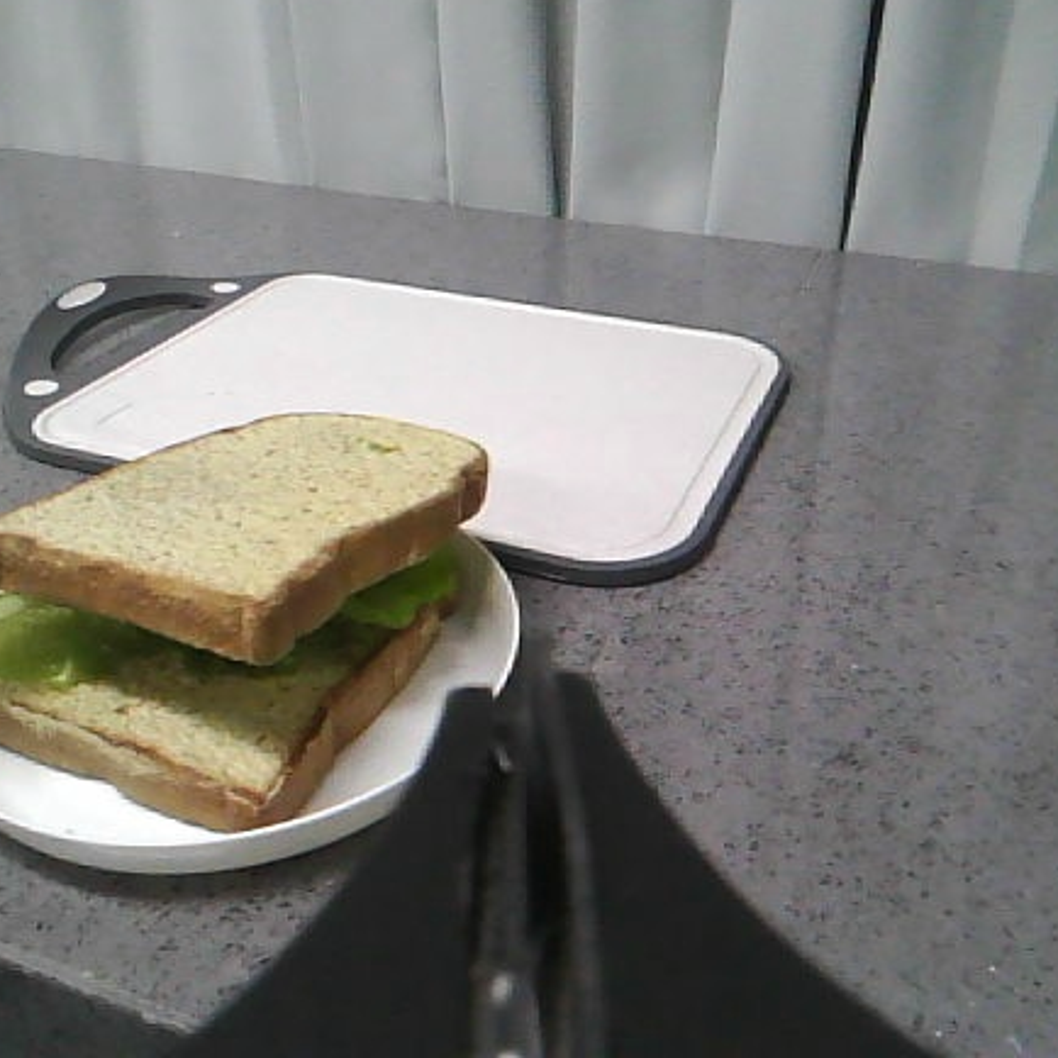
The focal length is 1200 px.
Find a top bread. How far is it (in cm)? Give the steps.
Location: (225, 527)
Opposite edges: (71, 607), (485, 462)
Size in pixels = √((485 - 71)² + (607 - 462)²) = 439 px
Real size ≈ 13.4 cm
Depth = focal length · real size / size in pixels = 1200 · 13.4 / 439 = 36.6 cm
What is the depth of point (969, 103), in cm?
72.1
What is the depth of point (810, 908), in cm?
30.9
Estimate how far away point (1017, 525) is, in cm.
47.7
